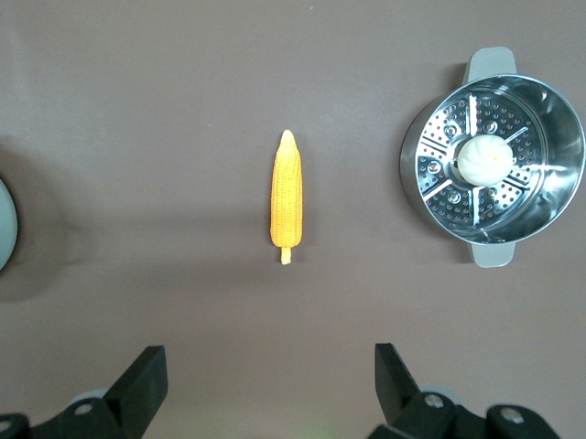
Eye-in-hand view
What's the distance from my viewpoint to the spot at [63, 133], in inches? Just the number.
22.1
Next, the distance between the spot at [63, 133] and the spot at [414, 262]. (in inches) Just the number.
23.9
What distance is the spot at [414, 262] from the camera at, in inches? Just the number.
23.3
What depth does the camera see the spot at [159, 120] at, in inches? Just the number.
21.9
Distance of the spot at [408, 42] from the lens, in inches? Just the number.
21.1
Please tell me the depth of the spot at [390, 339] as seen from the camera. (in inches) Just the number.
24.2
